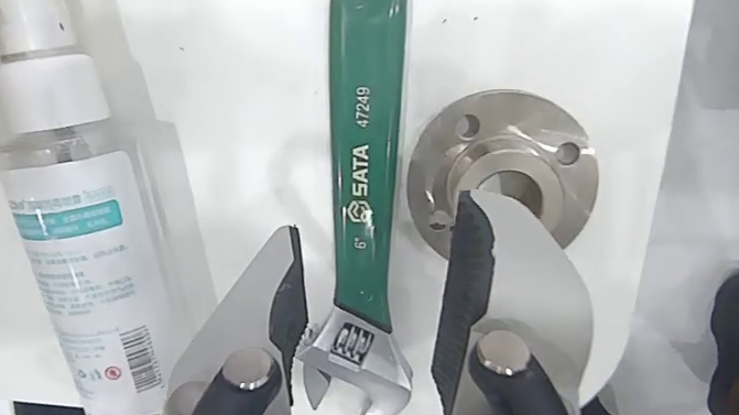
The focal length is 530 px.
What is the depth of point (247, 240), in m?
0.180
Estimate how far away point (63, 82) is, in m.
0.142
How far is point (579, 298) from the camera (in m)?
0.098
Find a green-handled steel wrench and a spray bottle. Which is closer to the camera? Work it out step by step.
Green-handled steel wrench: pixel (354, 346), depth ~ 17.9 cm
Spray bottle: pixel (75, 181), depth ~ 14.2 cm
Depths: 14.2 < 17.9
Closer to the camera: spray bottle
